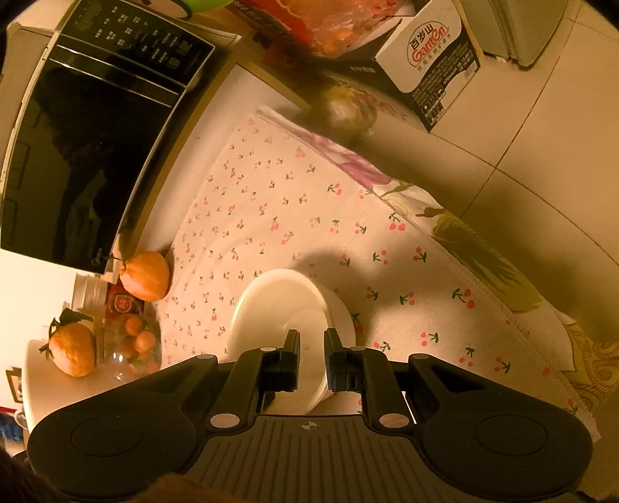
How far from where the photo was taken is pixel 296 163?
307 mm

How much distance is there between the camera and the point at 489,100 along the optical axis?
44.4 cm

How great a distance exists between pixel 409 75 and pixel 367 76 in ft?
0.254

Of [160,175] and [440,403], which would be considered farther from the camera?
[160,175]

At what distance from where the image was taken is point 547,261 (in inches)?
13.97

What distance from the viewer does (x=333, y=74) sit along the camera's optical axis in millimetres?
532

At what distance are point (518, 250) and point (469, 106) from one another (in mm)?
323

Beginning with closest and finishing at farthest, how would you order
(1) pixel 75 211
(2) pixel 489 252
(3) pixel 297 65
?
(2) pixel 489 252 → (1) pixel 75 211 → (3) pixel 297 65

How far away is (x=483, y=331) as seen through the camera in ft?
0.517

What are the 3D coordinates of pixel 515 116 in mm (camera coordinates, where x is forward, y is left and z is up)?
(405, -405, 298)

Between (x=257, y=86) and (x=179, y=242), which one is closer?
(x=257, y=86)

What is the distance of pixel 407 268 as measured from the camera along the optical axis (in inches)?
7.97

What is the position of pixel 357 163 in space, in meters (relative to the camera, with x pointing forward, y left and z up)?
(0.268, -0.046, 0.101)

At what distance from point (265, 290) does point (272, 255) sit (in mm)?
111

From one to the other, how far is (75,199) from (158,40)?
26.6 cm

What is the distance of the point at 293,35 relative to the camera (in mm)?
457

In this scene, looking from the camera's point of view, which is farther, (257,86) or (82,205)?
(257,86)

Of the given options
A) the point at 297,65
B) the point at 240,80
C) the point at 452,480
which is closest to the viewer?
the point at 452,480

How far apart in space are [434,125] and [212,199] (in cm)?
47.5

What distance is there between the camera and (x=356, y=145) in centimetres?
65.5

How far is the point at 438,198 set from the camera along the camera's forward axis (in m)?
0.505

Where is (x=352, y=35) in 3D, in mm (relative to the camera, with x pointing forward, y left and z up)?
(383, -73, 405)

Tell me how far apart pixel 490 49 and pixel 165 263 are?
0.813 metres
